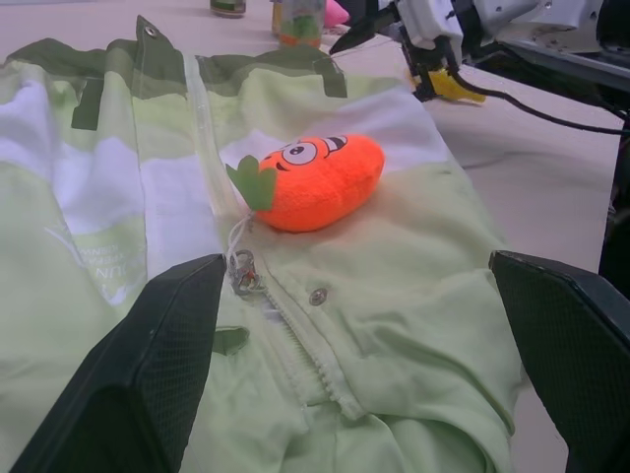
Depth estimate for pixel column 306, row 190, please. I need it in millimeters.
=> 196 millimeters.
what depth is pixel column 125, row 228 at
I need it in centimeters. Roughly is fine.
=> 20 centimeters.
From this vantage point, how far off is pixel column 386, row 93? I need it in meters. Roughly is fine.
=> 0.30 meters.
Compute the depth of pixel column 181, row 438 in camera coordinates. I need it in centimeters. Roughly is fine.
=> 7 centimeters.
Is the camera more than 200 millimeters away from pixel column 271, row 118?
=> Yep.
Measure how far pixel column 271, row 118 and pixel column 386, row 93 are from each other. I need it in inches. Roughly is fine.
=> 4 inches.
